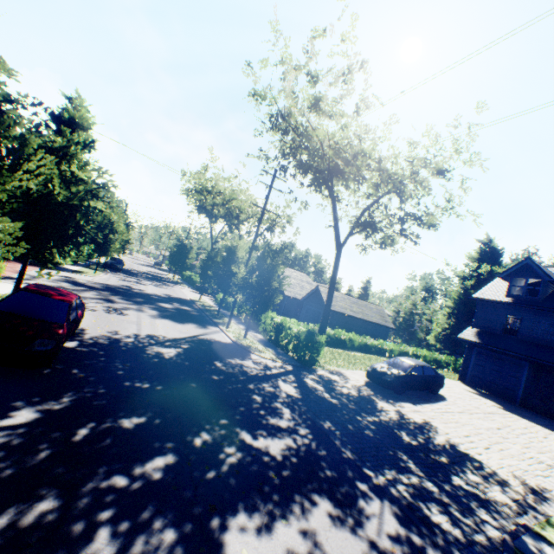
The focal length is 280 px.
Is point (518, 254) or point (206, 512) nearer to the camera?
point (206, 512)

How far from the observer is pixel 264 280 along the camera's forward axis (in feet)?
58.0

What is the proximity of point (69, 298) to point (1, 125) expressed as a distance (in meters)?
5.40

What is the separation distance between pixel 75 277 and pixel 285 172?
18785mm

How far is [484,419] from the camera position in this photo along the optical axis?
44.4ft

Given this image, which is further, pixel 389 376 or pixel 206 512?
pixel 389 376

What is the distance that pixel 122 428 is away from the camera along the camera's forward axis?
586cm

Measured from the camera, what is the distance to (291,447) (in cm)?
709

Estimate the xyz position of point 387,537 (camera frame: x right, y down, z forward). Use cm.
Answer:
(202, 476, 507)

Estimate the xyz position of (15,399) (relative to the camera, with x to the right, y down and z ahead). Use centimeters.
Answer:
(-547, 256, 578)

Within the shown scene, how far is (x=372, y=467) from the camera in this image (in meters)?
7.29

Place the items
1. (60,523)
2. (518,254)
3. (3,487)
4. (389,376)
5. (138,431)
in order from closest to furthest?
(60,523)
(3,487)
(138,431)
(389,376)
(518,254)

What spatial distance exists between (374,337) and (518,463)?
24816 mm

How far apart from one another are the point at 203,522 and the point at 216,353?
9146 millimetres

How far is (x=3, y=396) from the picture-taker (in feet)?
18.9

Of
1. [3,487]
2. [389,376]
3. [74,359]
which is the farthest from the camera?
[389,376]

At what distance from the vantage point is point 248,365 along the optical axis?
12867 millimetres

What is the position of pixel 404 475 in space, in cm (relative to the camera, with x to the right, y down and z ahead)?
(338, 526, 733)

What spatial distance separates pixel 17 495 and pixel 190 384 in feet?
17.2

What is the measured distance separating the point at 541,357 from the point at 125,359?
2378 centimetres

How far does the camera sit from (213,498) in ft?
15.7

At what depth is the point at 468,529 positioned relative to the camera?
5930 mm
